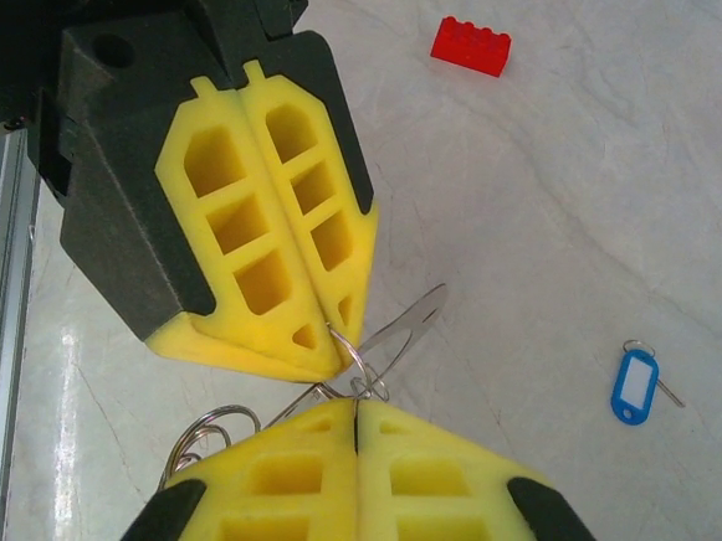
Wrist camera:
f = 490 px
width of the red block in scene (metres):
0.03
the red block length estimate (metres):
0.06
